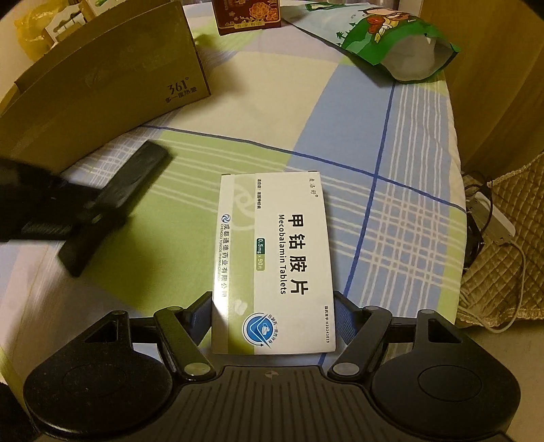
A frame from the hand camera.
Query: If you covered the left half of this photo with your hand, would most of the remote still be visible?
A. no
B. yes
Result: A
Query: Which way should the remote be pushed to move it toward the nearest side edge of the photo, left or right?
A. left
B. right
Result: A
